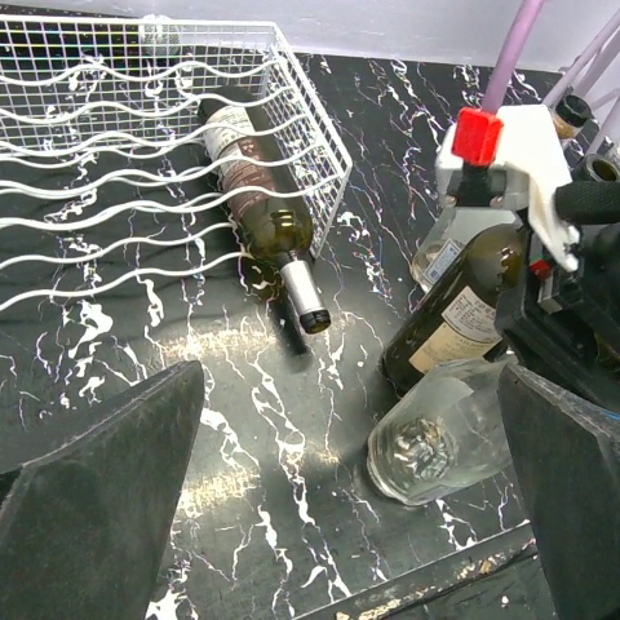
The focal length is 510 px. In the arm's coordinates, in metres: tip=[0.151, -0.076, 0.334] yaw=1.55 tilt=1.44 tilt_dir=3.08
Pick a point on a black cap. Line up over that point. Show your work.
Black cap: pixel (571, 109)
Where the gripper would land: (228, 537)
Gap right in the image ≈ 0.203 m
Gap up in the image ≈ 0.293 m
Image right, in the arm's axes = (cos(yaw), sin(yaw)) = (cos(1.55), sin(1.55)) = (0.021, 1.000)
Image up, in the arm's axes = (-sin(yaw), cos(yaw)) = (-1.000, 0.021)
Move = gap right × image right + gap up × image up = 0.203 × (0.021, 1.000) + 0.293 × (-1.000, 0.021) = (-0.289, 0.209) m
Goal = tip + move = (0.151, -0.076) + (-0.289, 0.209) = (-0.138, 0.133) m
Distance to move = √((-0.289)² + 0.209²) = 0.357 m
Lined up to begin with (within 0.02 m)? 0.357 ≥ 0.02, so no
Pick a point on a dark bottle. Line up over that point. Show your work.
Dark bottle: pixel (448, 328)
Where the gripper would land: (228, 537)
Gap right in the image ≈ 0.144 m
Gap up in the image ≈ 0.150 m
Image right, in the arm's axes = (cos(yaw), sin(yaw)) = (cos(1.55), sin(1.55)) = (0.021, 1.000)
Image up, in the arm's axes = (-sin(yaw), cos(yaw)) = (-1.000, 0.021)
Move = gap right × image right + gap up × image up = 0.144 × (0.021, 1.000) + 0.150 × (-1.000, 0.021) = (-0.147, 0.147) m
Goal = tip + move = (0.151, -0.076) + (-0.147, 0.147) = (0.004, 0.071) m
Distance to move = √((-0.147)² + 0.147²) = 0.208 m
Lined up to begin with (within 0.02 m)? 0.208 ≥ 0.02, so no
